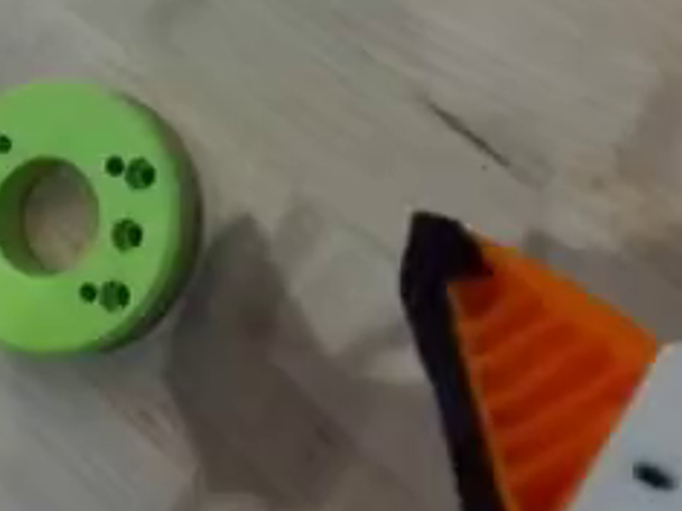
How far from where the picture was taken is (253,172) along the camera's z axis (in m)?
0.331

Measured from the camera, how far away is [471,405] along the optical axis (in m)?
0.182

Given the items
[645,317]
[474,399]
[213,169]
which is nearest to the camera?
[474,399]

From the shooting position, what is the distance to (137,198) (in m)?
0.317

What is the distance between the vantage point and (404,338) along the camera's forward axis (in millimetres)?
322

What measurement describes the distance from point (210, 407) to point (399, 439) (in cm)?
5.8

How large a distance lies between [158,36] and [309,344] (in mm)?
110

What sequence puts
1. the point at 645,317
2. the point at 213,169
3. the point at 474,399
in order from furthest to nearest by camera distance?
1. the point at 213,169
2. the point at 645,317
3. the point at 474,399

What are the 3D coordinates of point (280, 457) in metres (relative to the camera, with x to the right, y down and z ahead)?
(-0.019, 0.061, 0.328)

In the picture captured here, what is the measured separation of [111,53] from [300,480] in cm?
14.8

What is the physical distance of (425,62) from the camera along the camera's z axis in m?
0.322

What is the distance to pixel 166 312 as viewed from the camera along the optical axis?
1.095ft

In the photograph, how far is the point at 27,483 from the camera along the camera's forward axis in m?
0.343

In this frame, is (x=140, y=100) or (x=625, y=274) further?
(x=140, y=100)

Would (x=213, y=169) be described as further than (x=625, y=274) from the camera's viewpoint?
Yes

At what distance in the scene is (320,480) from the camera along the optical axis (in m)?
0.325

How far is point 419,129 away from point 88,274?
10.9cm

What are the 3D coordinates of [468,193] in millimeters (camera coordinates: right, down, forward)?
(36, -19, 319)

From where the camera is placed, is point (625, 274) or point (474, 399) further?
point (625, 274)

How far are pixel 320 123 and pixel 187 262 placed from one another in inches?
2.35

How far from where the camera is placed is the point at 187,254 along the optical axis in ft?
1.071

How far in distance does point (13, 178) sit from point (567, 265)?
0.169 m

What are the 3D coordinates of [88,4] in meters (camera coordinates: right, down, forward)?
(-0.084, -0.084, 0.342)
